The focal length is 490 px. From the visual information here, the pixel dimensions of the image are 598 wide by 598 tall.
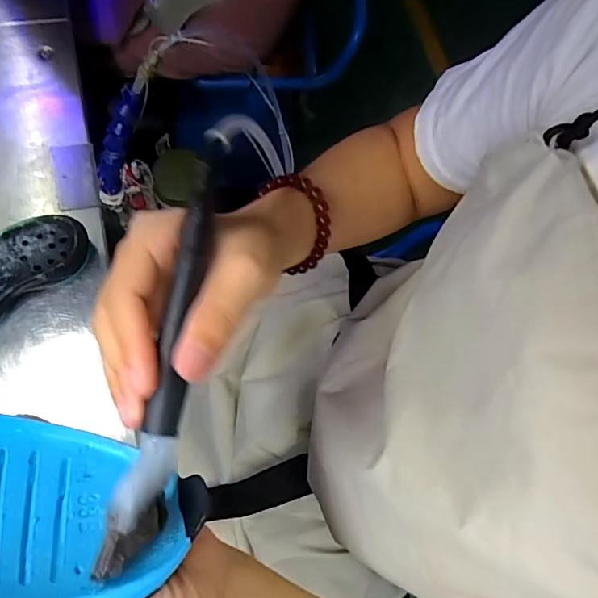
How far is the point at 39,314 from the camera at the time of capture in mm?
495

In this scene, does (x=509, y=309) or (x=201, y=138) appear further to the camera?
(x=201, y=138)

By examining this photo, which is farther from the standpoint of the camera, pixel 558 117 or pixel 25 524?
pixel 558 117

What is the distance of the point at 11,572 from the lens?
0.157 meters

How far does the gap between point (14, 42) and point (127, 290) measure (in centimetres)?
61.8

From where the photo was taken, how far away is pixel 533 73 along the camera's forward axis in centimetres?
23.5

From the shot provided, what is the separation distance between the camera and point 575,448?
0.551 ft

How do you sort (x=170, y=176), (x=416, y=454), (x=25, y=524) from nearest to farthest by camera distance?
(x=25, y=524) → (x=416, y=454) → (x=170, y=176)

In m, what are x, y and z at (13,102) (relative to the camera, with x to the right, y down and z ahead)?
(-0.358, -0.244, 0.572)

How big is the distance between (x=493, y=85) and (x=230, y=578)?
0.267 metres

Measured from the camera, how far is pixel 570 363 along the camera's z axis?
0.176m

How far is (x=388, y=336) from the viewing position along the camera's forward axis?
36.6 cm

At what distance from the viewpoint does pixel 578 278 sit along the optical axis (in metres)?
0.184

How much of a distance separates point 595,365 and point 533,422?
0.027 m

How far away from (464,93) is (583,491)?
213mm

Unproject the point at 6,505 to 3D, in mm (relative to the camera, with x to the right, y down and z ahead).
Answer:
(-117, 82, 178)

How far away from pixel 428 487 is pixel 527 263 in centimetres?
10.5

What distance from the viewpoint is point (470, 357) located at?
0.223 metres

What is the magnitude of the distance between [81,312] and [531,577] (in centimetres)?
46.9

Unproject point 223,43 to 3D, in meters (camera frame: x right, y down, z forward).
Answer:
(-0.136, -0.435, 0.842)

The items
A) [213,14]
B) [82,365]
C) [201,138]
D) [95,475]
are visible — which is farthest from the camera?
[201,138]

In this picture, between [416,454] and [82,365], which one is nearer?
[416,454]

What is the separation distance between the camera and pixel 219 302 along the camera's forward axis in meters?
0.191
